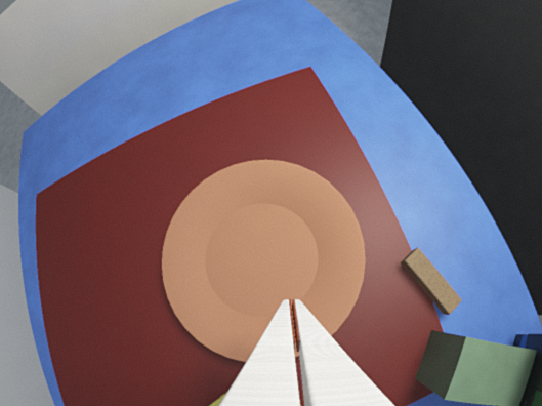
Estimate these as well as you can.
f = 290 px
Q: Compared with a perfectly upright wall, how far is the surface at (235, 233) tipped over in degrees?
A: 90
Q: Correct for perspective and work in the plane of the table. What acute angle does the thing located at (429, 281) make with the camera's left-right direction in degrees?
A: 52
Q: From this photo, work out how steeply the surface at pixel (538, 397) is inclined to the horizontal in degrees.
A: 68
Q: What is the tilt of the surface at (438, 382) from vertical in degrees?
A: 0
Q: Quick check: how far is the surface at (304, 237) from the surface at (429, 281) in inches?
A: 5
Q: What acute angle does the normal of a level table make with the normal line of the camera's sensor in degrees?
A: 21
